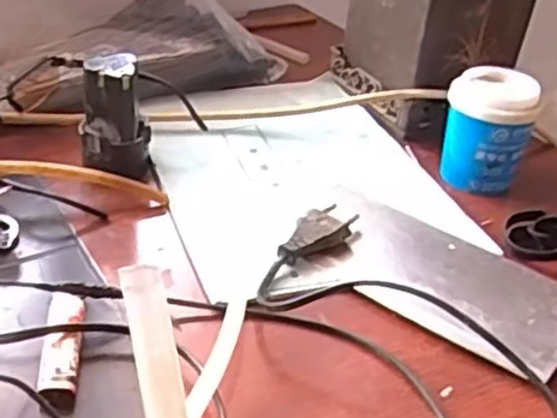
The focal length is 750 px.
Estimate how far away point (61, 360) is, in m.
0.39
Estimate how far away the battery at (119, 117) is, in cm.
53.3
